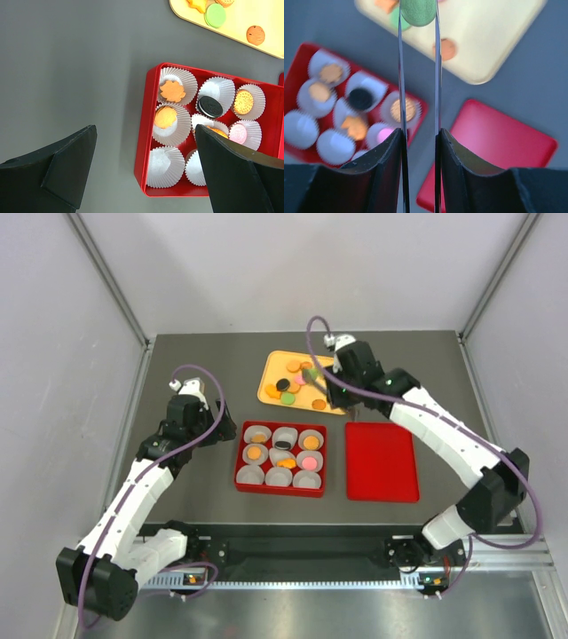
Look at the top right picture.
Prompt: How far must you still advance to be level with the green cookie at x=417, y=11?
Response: The green cookie at x=417, y=11: 13.0 centimetres.

